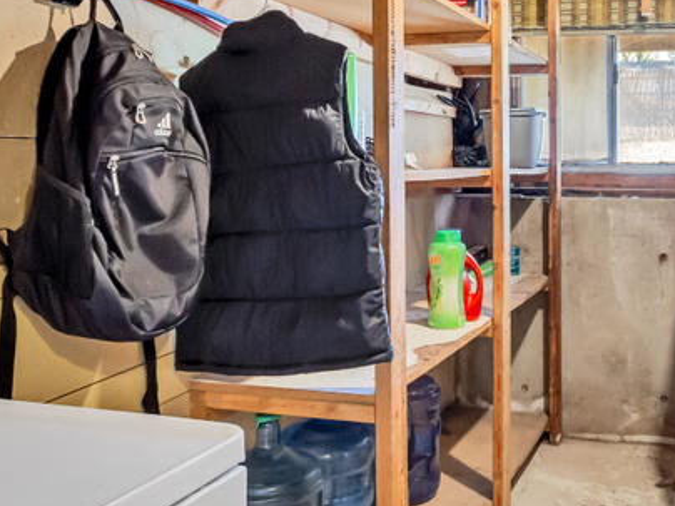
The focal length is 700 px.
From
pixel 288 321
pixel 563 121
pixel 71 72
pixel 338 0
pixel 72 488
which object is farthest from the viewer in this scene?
pixel 563 121

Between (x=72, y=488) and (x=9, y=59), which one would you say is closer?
(x=72, y=488)

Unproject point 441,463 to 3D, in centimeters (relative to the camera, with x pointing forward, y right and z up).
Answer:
(261, 40, -74)

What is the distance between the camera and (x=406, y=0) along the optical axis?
158 centimetres

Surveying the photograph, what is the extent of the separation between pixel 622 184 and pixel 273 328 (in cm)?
195

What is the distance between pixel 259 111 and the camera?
138 centimetres

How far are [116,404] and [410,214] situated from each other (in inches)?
53.5

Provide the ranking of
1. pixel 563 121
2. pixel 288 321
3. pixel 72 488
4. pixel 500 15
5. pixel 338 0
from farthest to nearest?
1. pixel 563 121
2. pixel 500 15
3. pixel 338 0
4. pixel 288 321
5. pixel 72 488

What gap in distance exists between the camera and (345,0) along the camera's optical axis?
5.50 ft

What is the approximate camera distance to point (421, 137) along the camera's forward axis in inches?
104

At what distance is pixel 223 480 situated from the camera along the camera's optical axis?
78 cm

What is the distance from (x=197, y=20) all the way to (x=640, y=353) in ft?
7.17

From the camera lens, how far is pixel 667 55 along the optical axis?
8.91 feet

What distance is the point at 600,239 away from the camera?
2.81 m

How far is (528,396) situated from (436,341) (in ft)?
4.82

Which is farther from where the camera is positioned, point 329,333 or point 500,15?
point 500,15

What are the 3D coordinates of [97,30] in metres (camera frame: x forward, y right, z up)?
(1.21, -0.36, 0.36)

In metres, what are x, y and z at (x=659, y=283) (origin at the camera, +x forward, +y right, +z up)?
(2.71, 1.33, -0.14)

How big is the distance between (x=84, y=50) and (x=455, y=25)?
1093mm

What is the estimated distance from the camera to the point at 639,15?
2.69 m

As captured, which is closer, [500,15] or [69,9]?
[69,9]

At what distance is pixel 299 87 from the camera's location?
1.33m

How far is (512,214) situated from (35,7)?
2.14m
